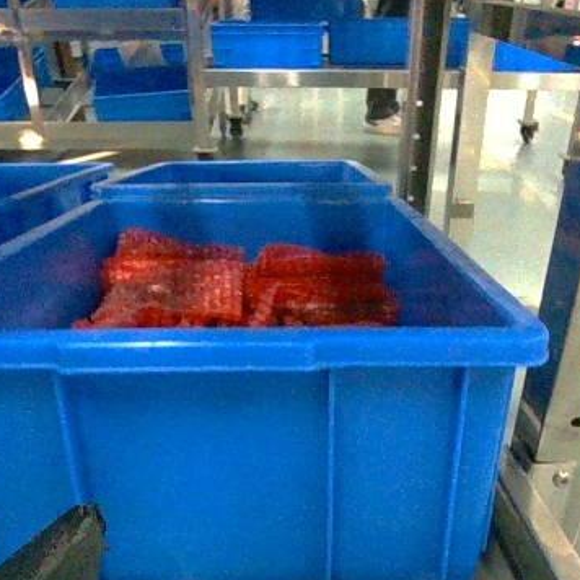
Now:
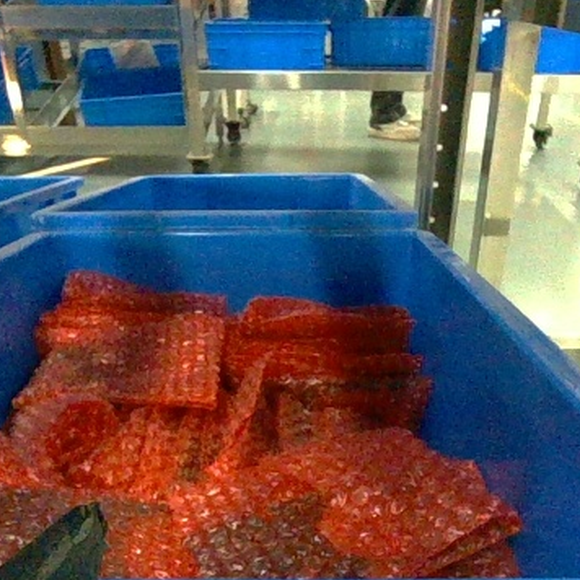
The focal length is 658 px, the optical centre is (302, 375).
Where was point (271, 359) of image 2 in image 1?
[279, 289]
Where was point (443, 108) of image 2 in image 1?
[419, 103]
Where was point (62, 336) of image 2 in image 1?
[121, 275]
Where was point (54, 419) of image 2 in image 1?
[130, 319]
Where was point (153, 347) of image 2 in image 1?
[192, 280]
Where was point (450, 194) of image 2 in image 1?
[425, 179]
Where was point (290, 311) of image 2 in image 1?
[293, 255]
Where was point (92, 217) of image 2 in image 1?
[138, 188]
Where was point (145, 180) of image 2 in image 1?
[167, 165]
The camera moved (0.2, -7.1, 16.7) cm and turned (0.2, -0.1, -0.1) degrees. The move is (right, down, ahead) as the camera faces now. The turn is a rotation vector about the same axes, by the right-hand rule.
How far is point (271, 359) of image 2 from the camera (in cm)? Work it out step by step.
In image 1: (279, 289)
Lens distortion: small
With the camera's turn undone = (279, 289) rotated by (-0.2, 0.1, 0.1) degrees = (280, 291)
Shift in y = 291 - 359 = -68 px
Pixels from centre = 291 - 375 = -84 px
Depth = (focal length * move down - pixels from centre * move ahead) / shift = (658 * (-7.1) - (-84) * 16.7) / (-68) = (-4671.8 - (-1402.8)) / (-68) = -3269 / (-68) = 48.1 cm
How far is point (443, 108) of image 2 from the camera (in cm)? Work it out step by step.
In image 1: (419, 103)
Lens distortion: small
With the camera's turn undone = (419, 103) rotated by (-0.2, 0.1, 0.1) degrees = (420, 106)
Shift in x = 420 - 443 = -23 px
Pixels from centre = 420 - 302 = 118 px
Depth = (focal length * move right - pixels from centre * move ahead) / shift = (658 * 0.2 - 118 * 16.7) / (-23) = (131.6 - 1970.6) / (-23) = -1839 / (-23) = 80.0 cm
